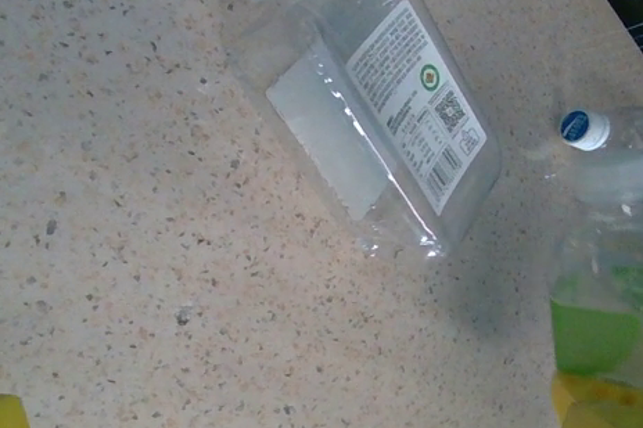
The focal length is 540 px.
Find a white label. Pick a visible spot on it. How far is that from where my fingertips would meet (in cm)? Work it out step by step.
Where the fingertips would meet: pixel (292, 425), depth: about 9.3 cm
White label: pixel (398, 68), depth: about 24.3 cm
Forward = object depth - fingertip depth = 24.3 - 9.3 = 15.0 cm
Right of the fingertips: about 5.0 cm
Down from the fingertips: about -10.6 cm
Total distance = sqrt(forward^2 + right^2 + down^2) = sqrt(15.0^2 + 5.0^2 + (-10.6)^2) = 19.0 cm
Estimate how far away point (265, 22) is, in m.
0.229
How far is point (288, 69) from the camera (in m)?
0.228
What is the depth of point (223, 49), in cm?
24.6
